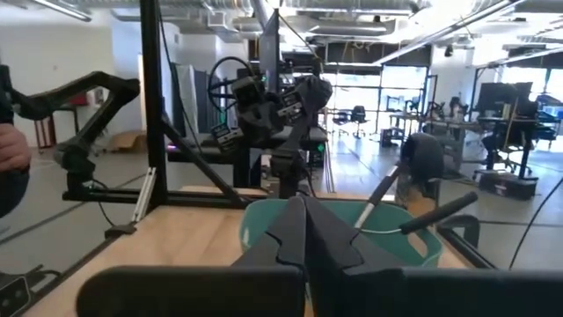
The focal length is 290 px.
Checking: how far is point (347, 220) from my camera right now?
51.9 centimetres.
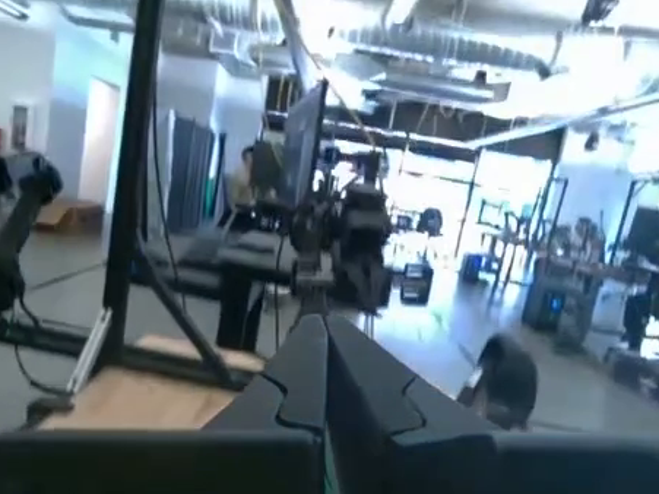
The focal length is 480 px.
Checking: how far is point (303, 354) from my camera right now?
8.2 centimetres.
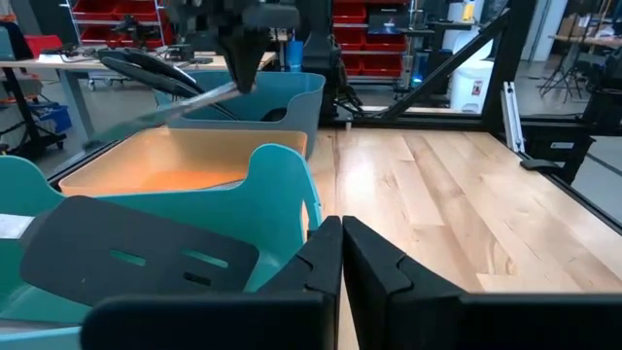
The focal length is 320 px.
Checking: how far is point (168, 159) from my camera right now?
49.2 centimetres.
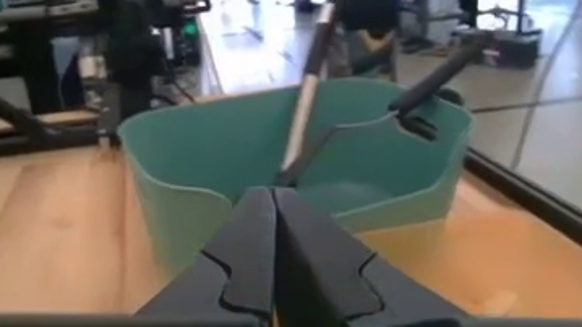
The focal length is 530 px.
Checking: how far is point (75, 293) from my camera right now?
43.1 centimetres.
